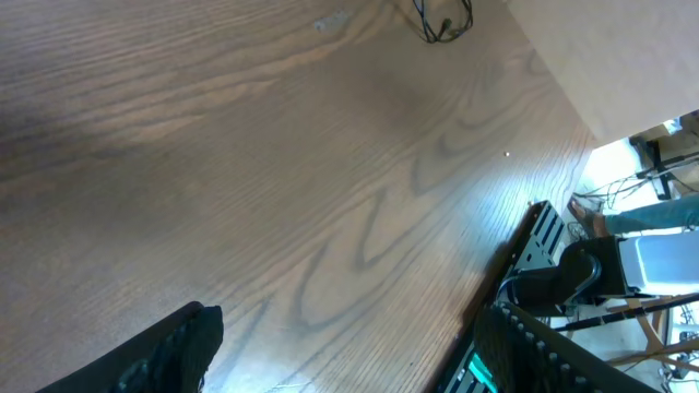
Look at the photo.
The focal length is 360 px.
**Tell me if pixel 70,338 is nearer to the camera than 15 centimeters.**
Nope

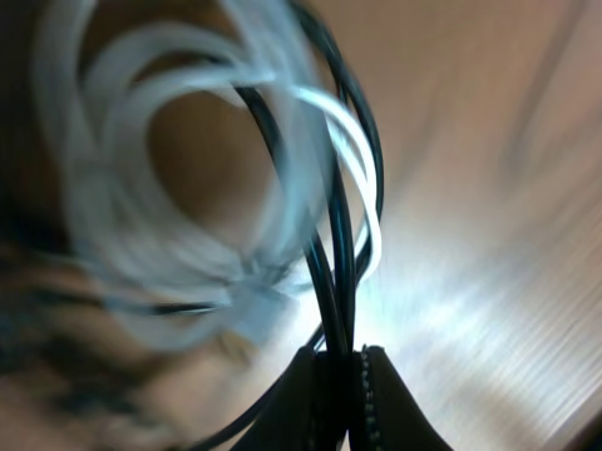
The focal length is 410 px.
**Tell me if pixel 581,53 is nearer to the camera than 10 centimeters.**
Nope

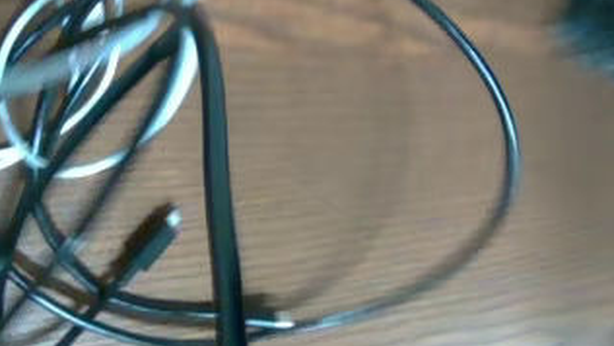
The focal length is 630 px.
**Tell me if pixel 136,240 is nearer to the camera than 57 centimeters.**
Yep

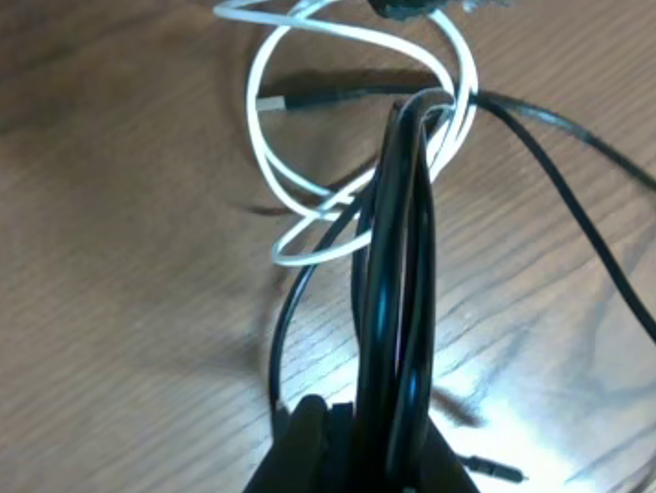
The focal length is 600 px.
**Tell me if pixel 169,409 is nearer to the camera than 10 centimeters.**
Nope

